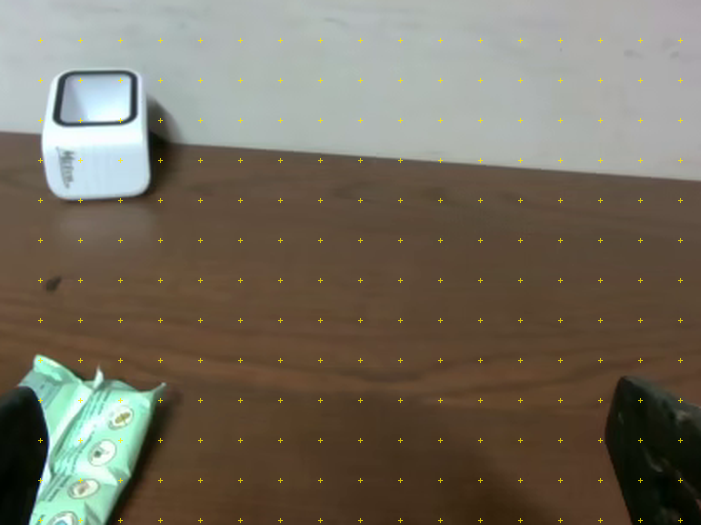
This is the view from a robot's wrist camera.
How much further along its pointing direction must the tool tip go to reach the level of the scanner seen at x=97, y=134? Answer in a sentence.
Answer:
I'd say 39.4 cm.
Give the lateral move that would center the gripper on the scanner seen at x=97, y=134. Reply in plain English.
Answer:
Roughly 19.0 cm to the left for the scanner seen at x=97, y=134.
